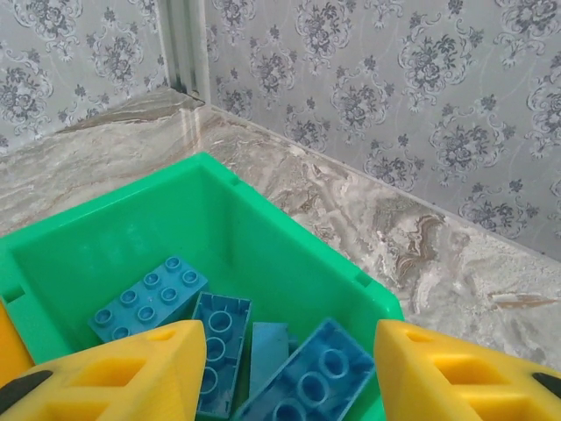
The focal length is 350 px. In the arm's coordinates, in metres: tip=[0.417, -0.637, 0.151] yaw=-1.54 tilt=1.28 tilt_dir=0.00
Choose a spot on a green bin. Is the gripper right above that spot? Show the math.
Green bin: pixel (263, 219)
Spot straight below the gripper: (274, 416)
Error right in the image: about -0.009 m
Error up in the image: about 0.085 m
Image right, in the arm's axes = (cos(yaw), sin(yaw)) = (cos(-1.54), sin(-1.54)) = (0.031, -1.000)
Image up, in the arm's axes = (-sin(yaw), cos(yaw)) = (1.000, 0.031)
Move = error right * image right + error up * image up = -0.009 * (0.031, -1.000) + 0.085 * (1.000, 0.031) = (0.085, 0.012) m
Goal = tip + move = (0.417, -0.637) + (0.085, 0.012) = (0.502, -0.625) m
Distance to move = sqrt(0.085^2 + 0.012^2) = 0.086 m
Lined up (within 0.02 m)? 0.086 >= 0.02, so no
